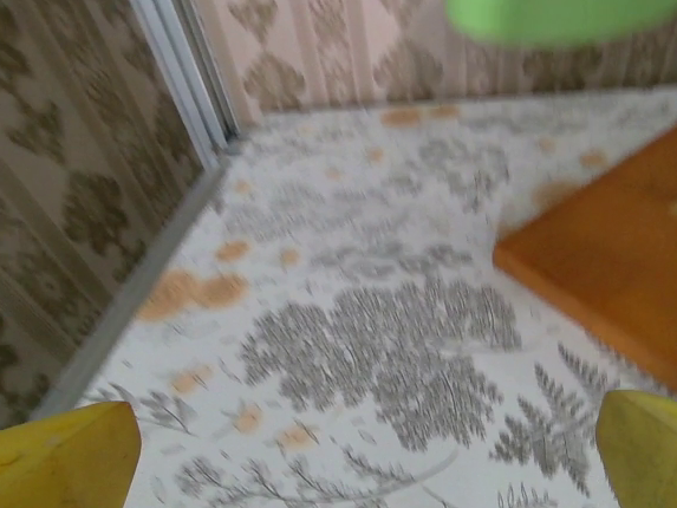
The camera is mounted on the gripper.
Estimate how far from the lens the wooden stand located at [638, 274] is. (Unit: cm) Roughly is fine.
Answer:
23 cm
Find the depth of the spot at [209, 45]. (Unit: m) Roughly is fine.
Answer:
0.47 m
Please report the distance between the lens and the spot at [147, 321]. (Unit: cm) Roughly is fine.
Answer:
30 cm
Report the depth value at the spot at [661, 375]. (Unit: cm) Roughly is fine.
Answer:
20 cm
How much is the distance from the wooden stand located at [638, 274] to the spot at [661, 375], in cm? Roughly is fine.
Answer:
5 cm
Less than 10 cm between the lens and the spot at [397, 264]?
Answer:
no
